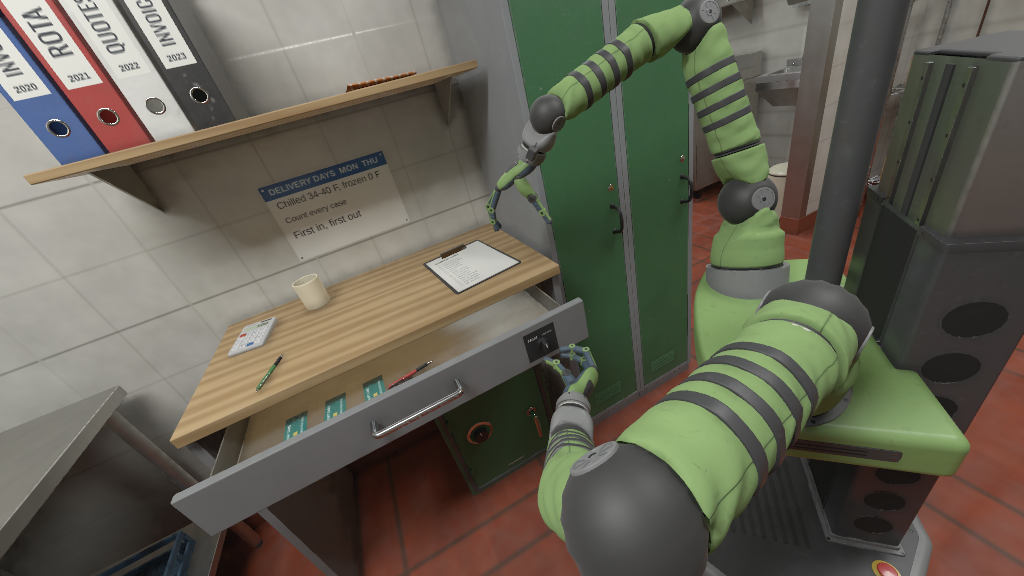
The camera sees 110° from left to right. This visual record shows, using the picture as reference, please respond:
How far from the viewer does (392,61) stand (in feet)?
3.778

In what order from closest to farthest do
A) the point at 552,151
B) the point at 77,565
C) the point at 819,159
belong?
the point at 552,151 → the point at 77,565 → the point at 819,159

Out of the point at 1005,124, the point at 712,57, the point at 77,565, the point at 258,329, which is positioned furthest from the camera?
the point at 77,565

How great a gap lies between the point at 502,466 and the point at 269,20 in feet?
5.424

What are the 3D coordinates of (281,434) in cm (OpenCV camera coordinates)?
(-57.4, 36.5, 89.7)

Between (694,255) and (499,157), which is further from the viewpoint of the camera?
(694,255)

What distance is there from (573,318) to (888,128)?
10.199 ft

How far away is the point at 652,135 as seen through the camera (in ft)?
3.713

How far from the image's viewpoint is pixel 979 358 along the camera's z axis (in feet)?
1.792

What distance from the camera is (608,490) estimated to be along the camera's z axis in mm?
243

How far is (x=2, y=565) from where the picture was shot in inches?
47.93

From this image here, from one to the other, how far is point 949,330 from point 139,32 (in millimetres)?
1520

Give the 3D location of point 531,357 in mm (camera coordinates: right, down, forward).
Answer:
(50, 177, 920)

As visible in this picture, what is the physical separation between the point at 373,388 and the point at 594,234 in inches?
31.85

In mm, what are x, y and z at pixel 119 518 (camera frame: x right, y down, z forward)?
(-1436, 843, 1319)

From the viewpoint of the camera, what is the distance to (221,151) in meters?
1.058

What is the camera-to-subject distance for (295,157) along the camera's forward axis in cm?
113.8

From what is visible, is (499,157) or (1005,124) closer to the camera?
(1005,124)

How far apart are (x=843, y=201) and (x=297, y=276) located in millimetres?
1462

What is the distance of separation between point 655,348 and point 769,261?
31.89 inches

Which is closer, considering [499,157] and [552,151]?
[552,151]

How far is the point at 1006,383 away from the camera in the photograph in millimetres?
1329

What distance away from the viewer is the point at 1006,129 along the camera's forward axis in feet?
1.375
